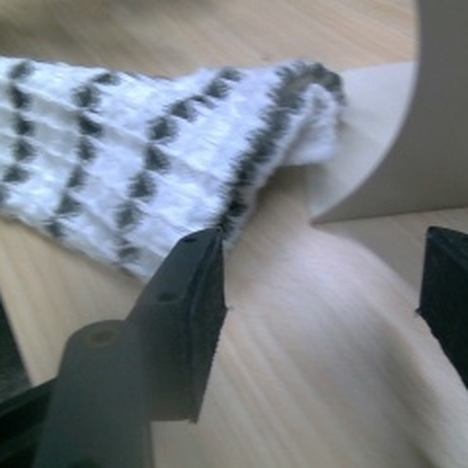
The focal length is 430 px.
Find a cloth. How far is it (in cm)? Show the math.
Position in the image: (116, 155)
Edge pixels: (112, 263), (114, 70)
Size in the image = sqrt((114 - 112)**2 + (263 - 70)**2) = 193 px
True size ~ 7.0 cm
Depth = focal length * true size / size in the image = 430 * 7.0 / 193 = 15.6 cm
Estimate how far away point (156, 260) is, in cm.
13.3
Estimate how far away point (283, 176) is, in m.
0.17
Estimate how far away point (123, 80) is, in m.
0.15
